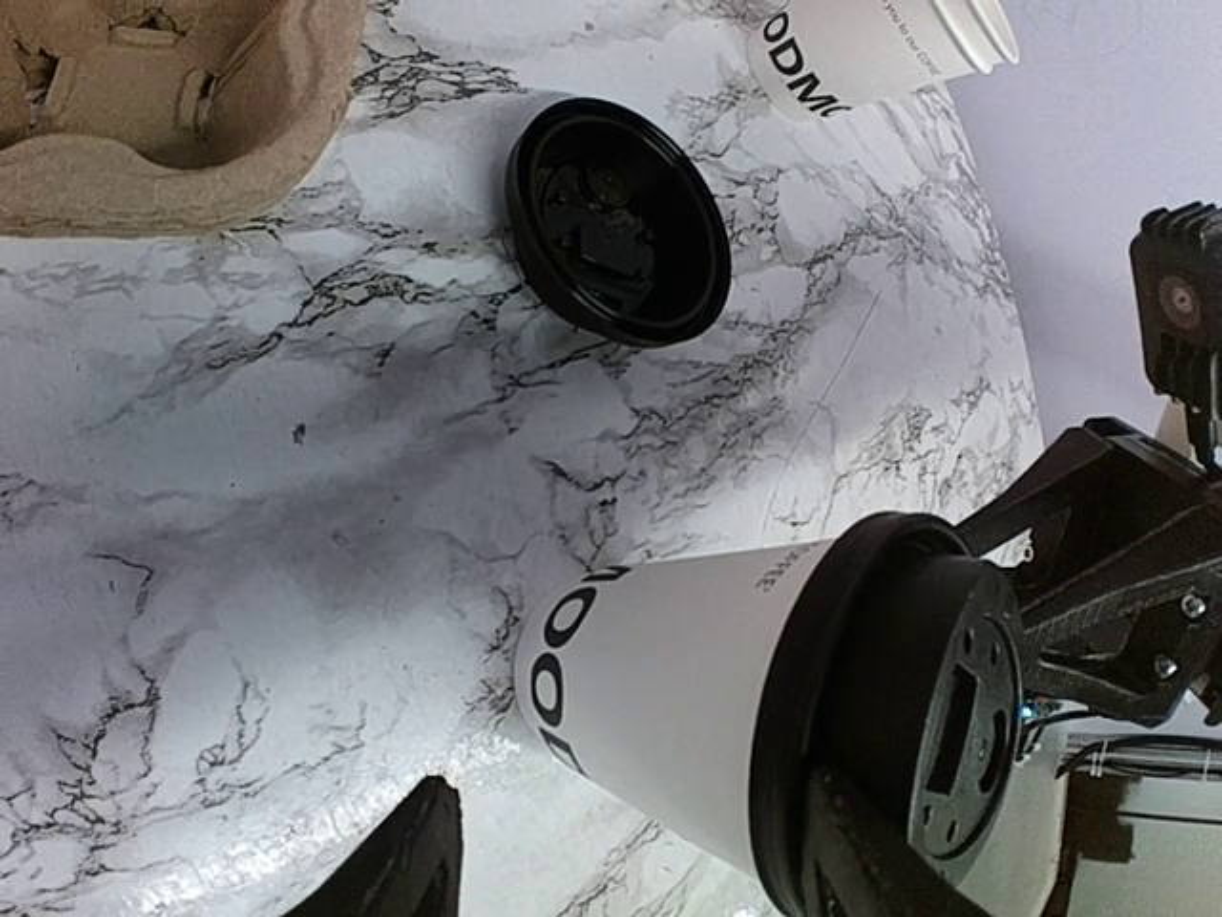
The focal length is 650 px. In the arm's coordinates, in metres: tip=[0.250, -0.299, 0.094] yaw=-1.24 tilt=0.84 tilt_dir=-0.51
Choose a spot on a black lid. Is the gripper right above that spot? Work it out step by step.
Black lid: at (621, 243)
Where the gripper would land: (418, 695)
Offset right in the picture ~ 0.069 m
Offset up in the picture ~ 0.142 m
Picture right, in the arm's axes = (cos(yaw), sin(yaw)) = (cos(-1.24), sin(-1.24)) = (0.325, -0.946)
Picture up, in the arm's axes = (-sin(yaw), cos(yaw)) = (0.946, 0.325)
Move = offset right * picture right + offset up * picture up = 0.069 * (0.325, -0.946) + 0.142 * (0.946, 0.325) = (0.157, -0.019) m
Target = tip + move = (0.250, -0.299) + (0.157, -0.019) = (0.407, -0.318) m
Distance to move = sqrt(0.157**2 + (-0.019)**2) = 0.158 m
Lined up (within 0.02 m)? 0.158 >= 0.02, so no
